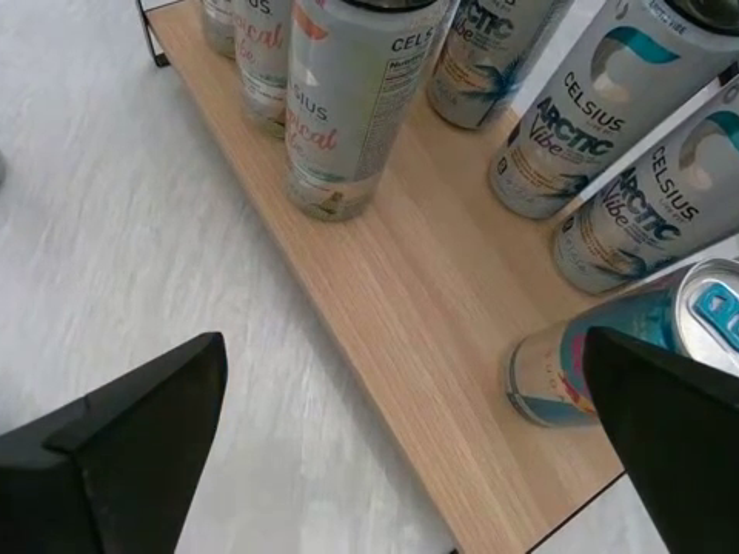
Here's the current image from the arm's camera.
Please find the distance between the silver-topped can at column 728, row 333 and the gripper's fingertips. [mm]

125 mm

